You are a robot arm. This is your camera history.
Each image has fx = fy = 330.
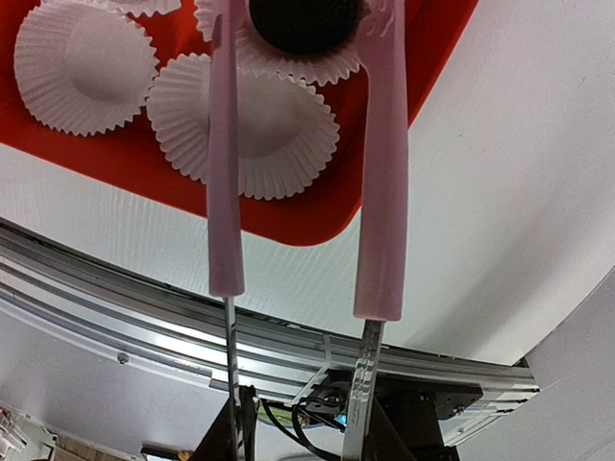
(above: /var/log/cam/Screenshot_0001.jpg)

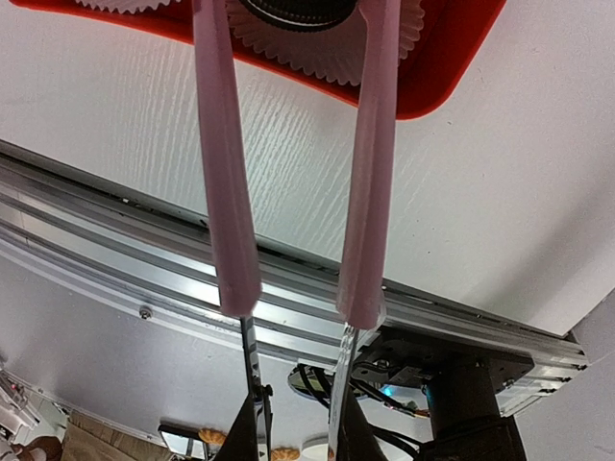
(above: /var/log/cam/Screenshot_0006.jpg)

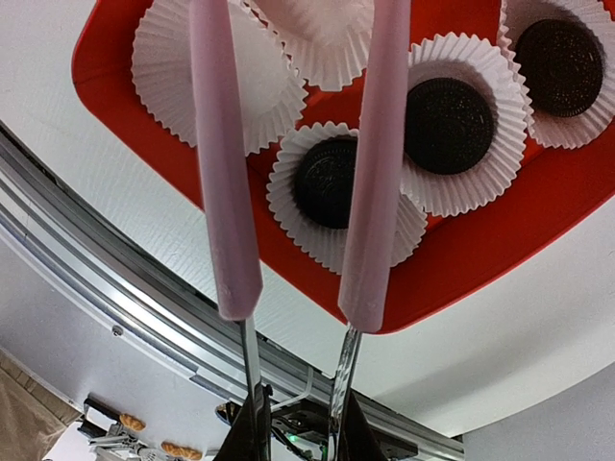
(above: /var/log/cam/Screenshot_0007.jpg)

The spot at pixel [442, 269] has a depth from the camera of 14.8 cm.
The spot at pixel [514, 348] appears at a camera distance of 23.1 cm.
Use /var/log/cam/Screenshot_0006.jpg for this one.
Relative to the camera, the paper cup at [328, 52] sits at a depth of 11.7 cm.
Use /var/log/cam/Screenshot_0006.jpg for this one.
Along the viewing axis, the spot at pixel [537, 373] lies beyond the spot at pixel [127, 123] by 13.0 cm.
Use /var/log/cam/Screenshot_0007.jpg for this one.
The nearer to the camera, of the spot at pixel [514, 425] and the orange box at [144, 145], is the orange box at [144, 145].
